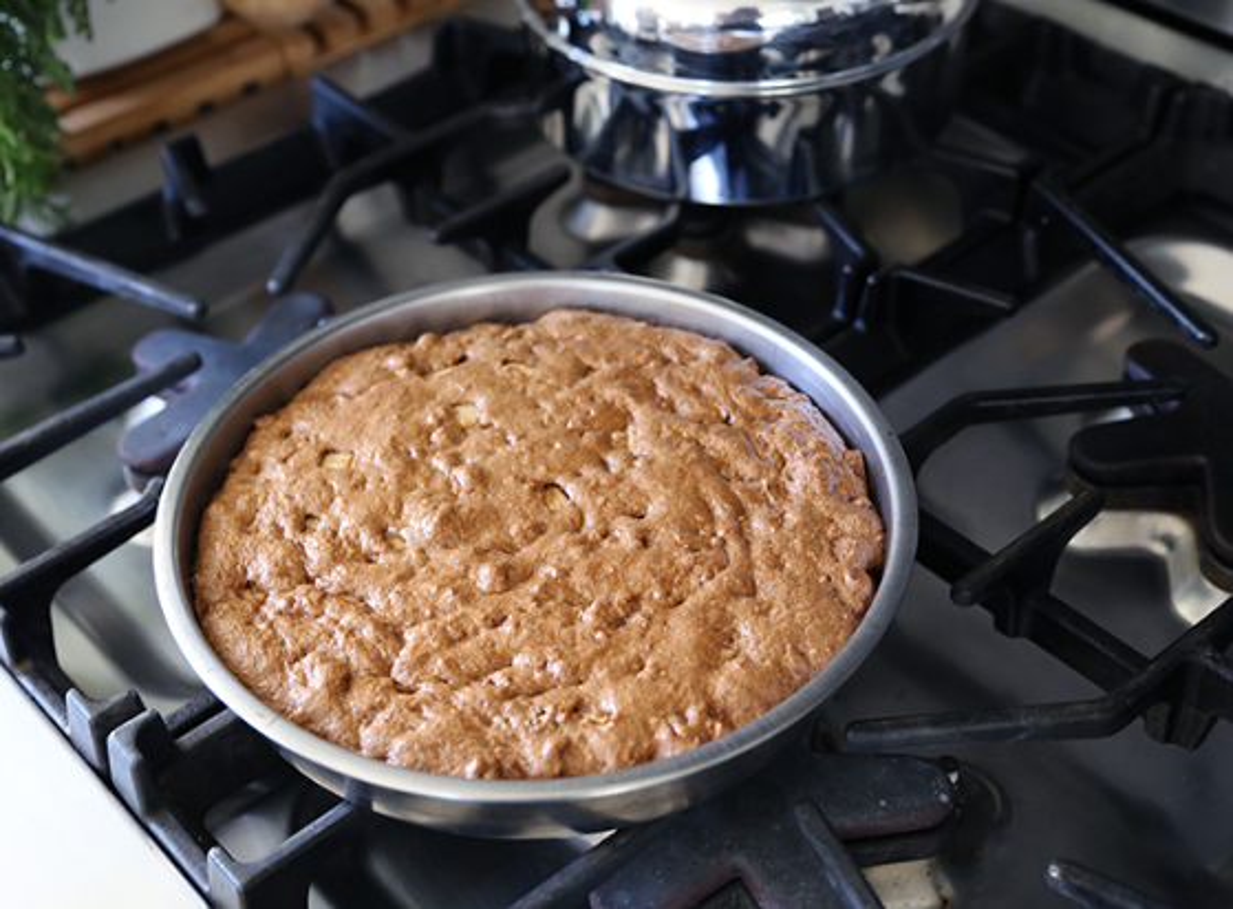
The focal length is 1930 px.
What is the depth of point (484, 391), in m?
0.61
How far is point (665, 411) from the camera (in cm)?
60.2
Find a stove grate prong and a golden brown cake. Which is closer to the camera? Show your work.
Stove grate prong: pixel (1028, 409), depth ~ 61.9 cm
Golden brown cake: pixel (539, 550), depth ~ 56.3 cm
Compare the depths: 56.3 < 61.9
Closer: golden brown cake
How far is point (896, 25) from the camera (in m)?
0.67
